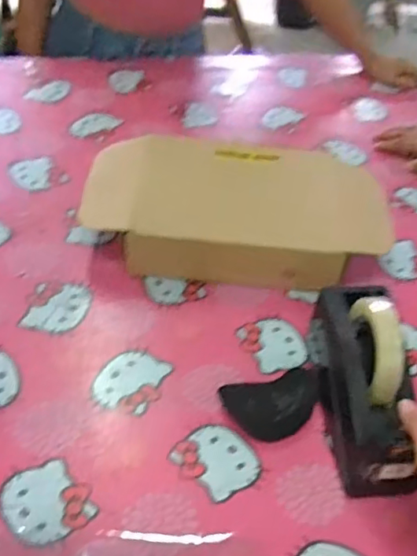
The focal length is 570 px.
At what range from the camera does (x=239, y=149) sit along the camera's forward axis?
0.796 m

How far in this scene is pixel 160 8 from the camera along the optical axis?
1159mm

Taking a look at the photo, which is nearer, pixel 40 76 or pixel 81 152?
pixel 81 152

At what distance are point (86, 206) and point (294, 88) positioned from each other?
60.7 cm

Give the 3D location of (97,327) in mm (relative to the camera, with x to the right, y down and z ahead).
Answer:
(-128, 59, 662)

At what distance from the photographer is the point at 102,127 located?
96.9cm

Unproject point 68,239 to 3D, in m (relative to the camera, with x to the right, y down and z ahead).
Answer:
(-0.181, -0.047, 0.763)

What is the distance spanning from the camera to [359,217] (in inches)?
28.41

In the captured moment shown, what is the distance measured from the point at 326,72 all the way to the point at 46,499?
1.012 metres

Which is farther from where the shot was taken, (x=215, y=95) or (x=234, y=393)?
(x=215, y=95)

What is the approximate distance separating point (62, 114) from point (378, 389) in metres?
0.724

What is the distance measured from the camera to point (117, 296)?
69.9cm

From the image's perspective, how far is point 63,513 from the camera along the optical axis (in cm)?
50.2

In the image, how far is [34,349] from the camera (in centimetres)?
63.6

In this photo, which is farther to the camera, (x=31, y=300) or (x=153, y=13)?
(x=153, y=13)

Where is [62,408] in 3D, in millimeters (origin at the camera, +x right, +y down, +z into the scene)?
(-151, 136, 584)

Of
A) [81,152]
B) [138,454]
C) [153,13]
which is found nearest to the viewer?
[138,454]

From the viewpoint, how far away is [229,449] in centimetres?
55.5

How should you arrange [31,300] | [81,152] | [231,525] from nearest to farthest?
[231,525] < [31,300] < [81,152]

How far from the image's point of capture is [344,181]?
758 millimetres

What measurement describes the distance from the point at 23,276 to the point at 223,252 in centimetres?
24.5

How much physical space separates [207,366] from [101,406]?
124 mm

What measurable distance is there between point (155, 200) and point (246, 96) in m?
0.487
